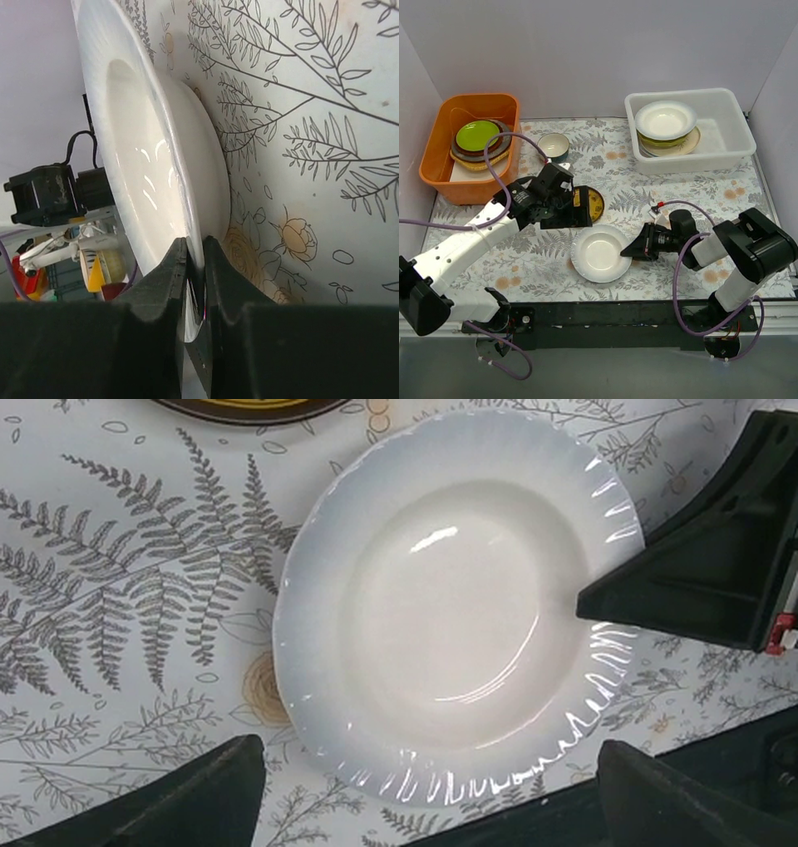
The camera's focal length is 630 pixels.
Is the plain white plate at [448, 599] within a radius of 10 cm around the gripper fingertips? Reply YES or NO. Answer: NO
